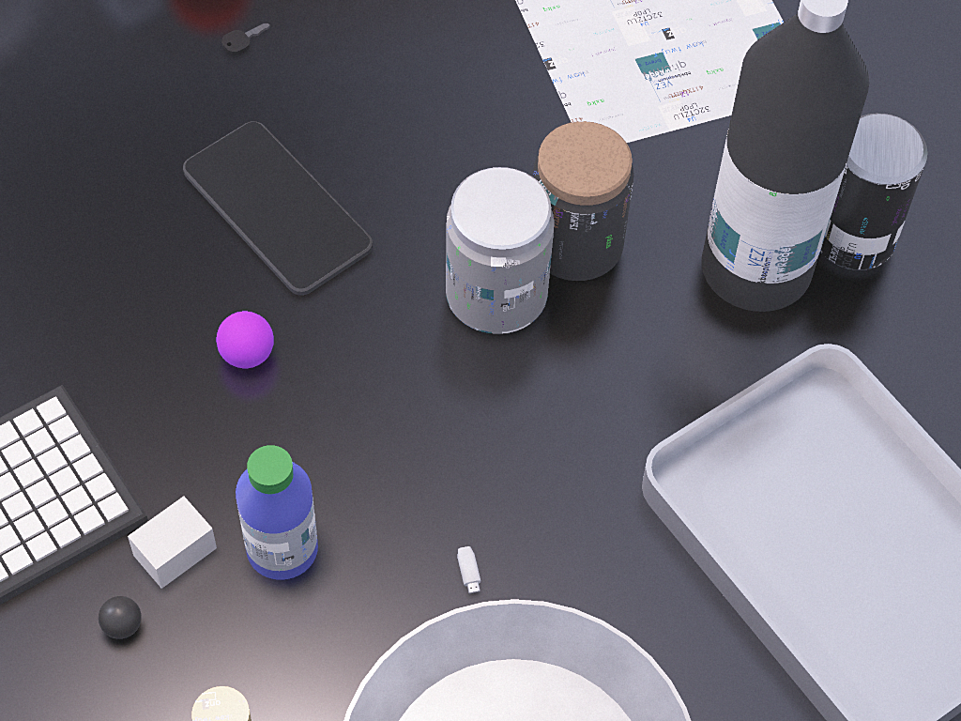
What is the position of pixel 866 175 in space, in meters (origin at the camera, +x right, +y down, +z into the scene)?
(0.284, -0.136, 1.445)

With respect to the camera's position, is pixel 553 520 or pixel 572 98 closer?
pixel 553 520

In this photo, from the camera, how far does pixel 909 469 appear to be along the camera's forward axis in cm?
145.2

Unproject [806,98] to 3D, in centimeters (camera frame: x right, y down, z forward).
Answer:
(21.8, -17.6, 131.4)

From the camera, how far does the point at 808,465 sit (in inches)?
57.17

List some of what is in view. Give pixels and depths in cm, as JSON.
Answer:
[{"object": "can", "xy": [875, 192], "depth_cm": 145.4}, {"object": "jar", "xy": [586, 197], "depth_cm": 143.9}]

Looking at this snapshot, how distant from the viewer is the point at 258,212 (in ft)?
5.093

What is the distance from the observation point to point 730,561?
1410 mm

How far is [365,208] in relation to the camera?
156.7 centimetres

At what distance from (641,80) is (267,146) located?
1.040 ft

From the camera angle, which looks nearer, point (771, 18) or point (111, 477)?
point (111, 477)

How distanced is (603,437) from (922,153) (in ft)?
1.037

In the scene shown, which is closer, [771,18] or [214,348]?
[214,348]

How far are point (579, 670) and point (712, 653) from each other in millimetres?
96

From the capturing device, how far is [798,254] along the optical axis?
1.463 metres

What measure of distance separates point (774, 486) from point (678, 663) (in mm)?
158

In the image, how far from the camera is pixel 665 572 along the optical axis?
1408mm

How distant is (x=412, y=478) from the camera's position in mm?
1443
